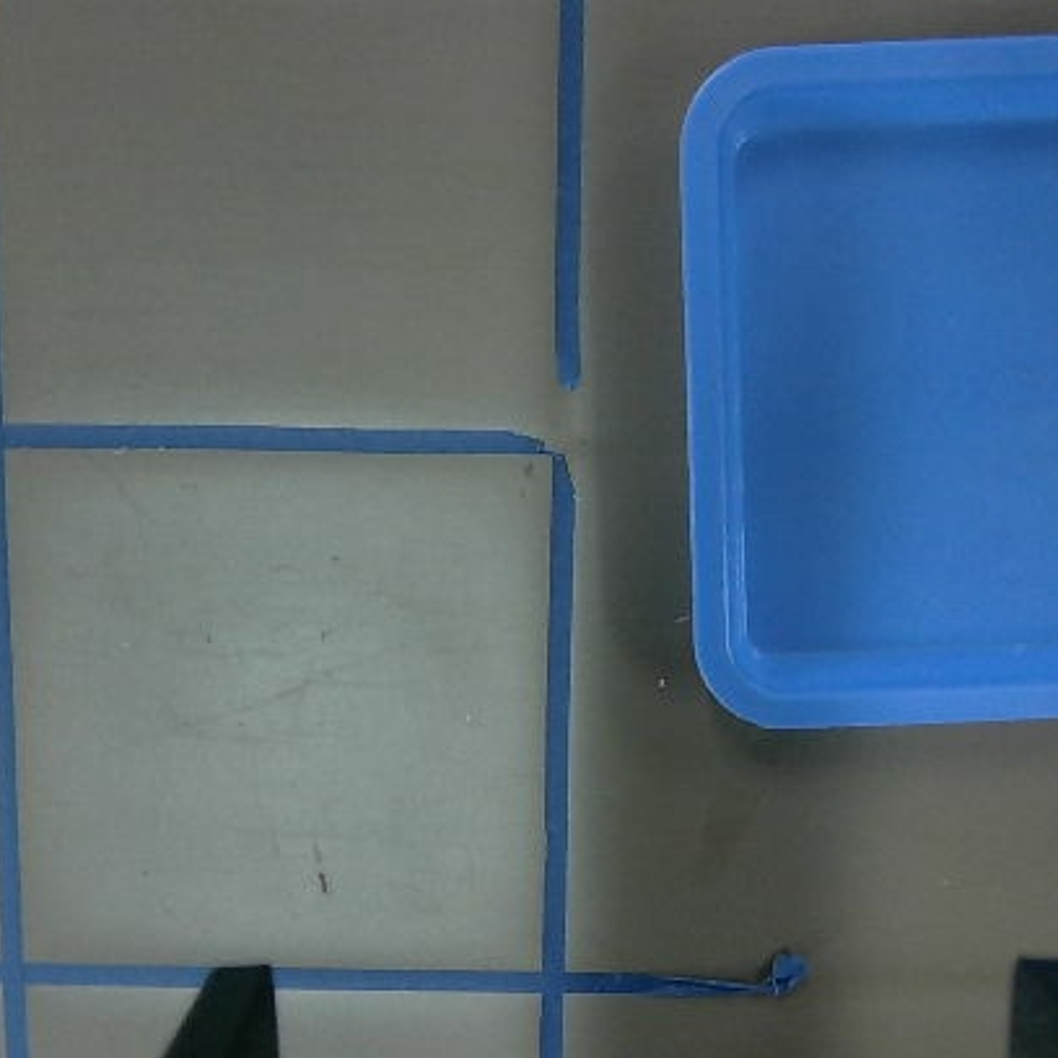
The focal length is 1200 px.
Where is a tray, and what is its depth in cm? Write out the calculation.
Position in the image: (1043, 385)
Opposite edges: (1027, 37), (1047, 716)
Apparent size = sqrt((1047 - 1027)**2 + (716 - 37)**2) = 679 px
Physical size ~ 26.5 cm
Distance = focal length * physical size / apparent size = 1200 * 26.5 / 679 = 46.8 cm
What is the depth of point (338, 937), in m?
0.535
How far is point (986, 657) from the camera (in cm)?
51.2
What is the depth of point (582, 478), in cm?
50.9
